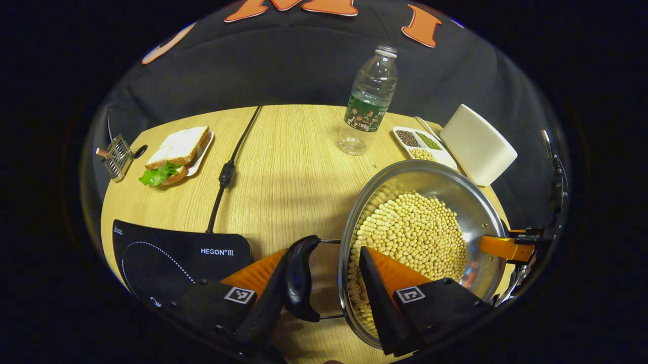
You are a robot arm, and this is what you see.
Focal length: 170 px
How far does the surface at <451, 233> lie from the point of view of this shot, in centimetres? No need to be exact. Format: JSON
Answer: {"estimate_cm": 14}
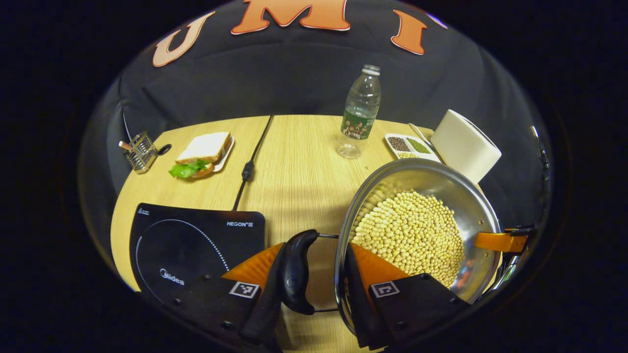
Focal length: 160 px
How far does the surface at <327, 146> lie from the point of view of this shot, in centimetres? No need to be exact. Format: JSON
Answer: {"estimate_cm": 24}
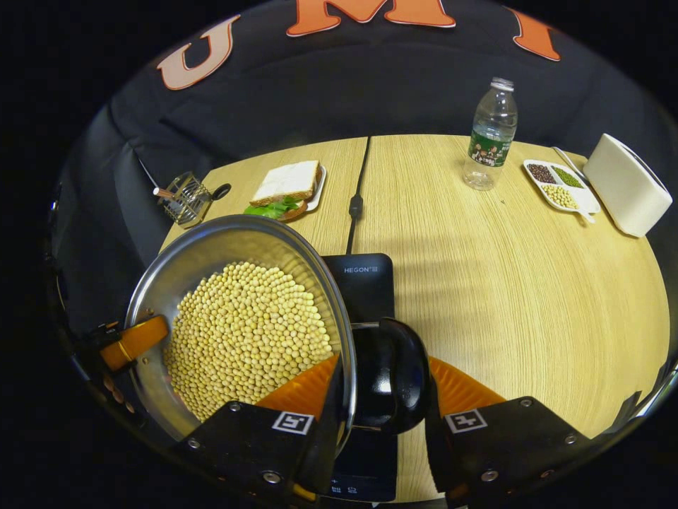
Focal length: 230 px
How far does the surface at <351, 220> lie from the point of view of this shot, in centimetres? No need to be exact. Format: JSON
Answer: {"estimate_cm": 31}
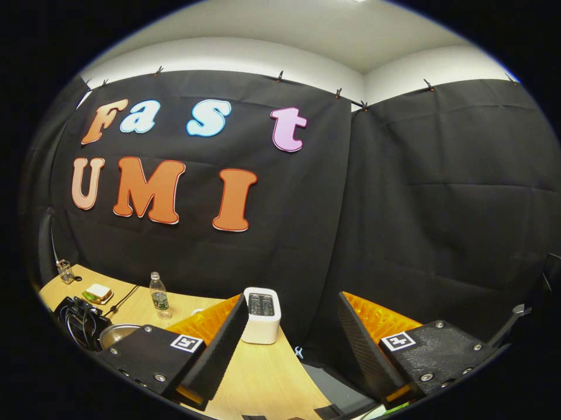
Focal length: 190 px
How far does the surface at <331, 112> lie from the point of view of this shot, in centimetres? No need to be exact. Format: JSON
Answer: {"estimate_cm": 88}
